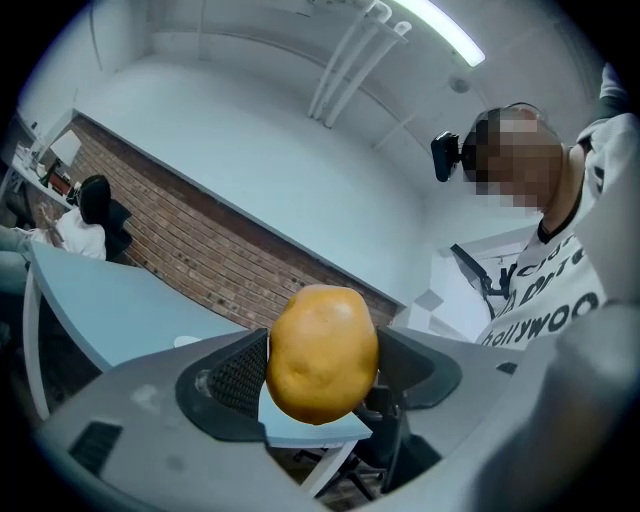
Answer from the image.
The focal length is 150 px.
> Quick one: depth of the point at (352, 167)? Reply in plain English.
The depth is 1.42 metres.
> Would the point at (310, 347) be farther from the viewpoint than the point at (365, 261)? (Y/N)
N.
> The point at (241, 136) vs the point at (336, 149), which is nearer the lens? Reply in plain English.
It looks like the point at (241, 136) is nearer.
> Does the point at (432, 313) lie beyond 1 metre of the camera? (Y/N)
Y.
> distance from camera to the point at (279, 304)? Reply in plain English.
About 1.03 metres.
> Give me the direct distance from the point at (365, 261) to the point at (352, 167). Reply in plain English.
Close to 0.98 metres.
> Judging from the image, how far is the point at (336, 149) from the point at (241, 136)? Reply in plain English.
Roughly 0.92 metres in a straight line.
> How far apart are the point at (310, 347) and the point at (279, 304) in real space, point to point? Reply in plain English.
roughly 1.05 metres
